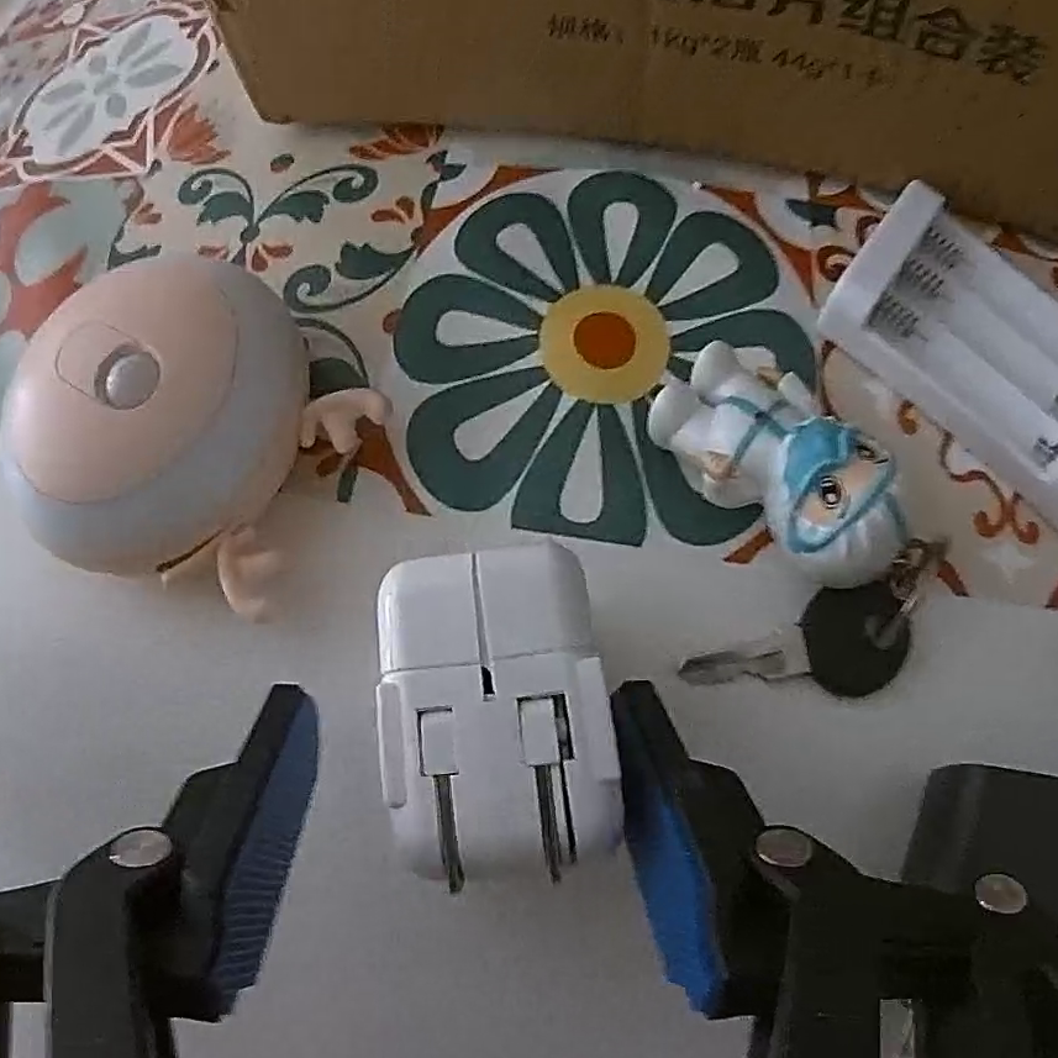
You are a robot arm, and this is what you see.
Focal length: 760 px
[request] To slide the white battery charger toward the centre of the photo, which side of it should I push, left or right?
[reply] right
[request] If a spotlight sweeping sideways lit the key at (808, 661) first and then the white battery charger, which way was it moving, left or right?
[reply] right
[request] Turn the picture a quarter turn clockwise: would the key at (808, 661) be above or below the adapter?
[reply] below
